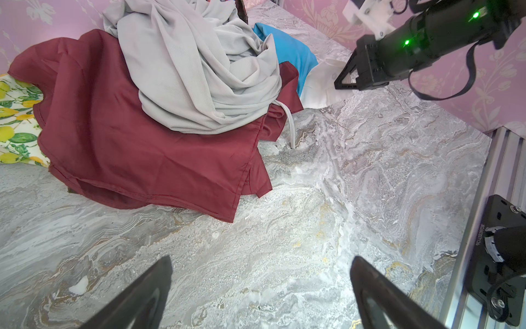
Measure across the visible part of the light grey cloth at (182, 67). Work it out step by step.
True span ≈ 25.0 cm
Edges: (128, 67), (278, 67)
Apparent span = 278 − 128 = 150 px
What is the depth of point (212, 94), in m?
0.264
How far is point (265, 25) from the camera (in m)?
0.445
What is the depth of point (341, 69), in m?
0.338
